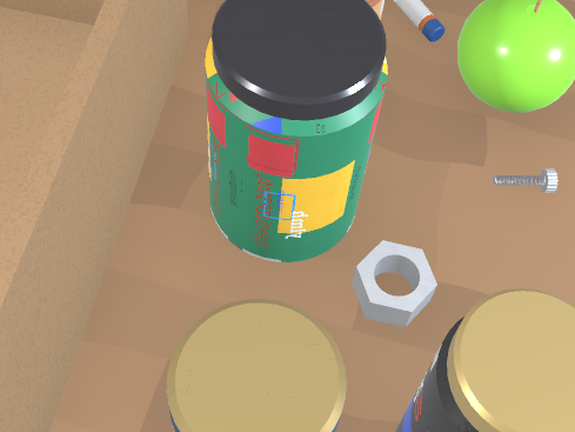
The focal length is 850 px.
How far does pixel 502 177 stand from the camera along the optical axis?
19.89 inches

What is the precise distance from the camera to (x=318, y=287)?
471mm

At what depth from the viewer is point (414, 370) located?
0.449 meters

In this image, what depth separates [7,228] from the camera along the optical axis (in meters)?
0.344

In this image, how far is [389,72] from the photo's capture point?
55.4 cm

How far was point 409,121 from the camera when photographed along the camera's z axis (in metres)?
0.534

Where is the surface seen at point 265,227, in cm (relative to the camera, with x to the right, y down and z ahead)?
(-1.1, 0.6, 44.2)

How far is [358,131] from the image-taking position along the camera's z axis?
38.6cm

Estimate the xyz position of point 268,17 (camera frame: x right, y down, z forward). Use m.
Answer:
(-0.008, -0.088, 0.379)

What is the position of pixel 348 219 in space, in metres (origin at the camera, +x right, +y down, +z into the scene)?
(0.034, 0.002, 0.467)

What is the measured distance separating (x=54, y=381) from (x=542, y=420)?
236 mm

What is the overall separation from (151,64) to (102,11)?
7.3 cm

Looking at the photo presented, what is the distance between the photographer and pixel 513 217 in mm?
502

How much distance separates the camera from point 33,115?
516 mm
